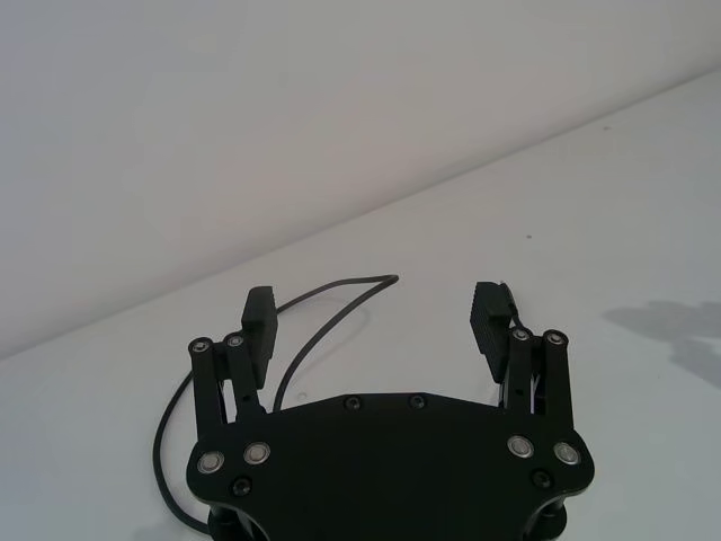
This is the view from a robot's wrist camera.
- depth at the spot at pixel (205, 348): 15.1 cm
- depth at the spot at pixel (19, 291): 47.6 cm
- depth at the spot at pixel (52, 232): 46.9 cm
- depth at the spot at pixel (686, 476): 28.0 cm
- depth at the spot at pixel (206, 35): 45.5 cm
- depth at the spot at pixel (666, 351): 34.7 cm
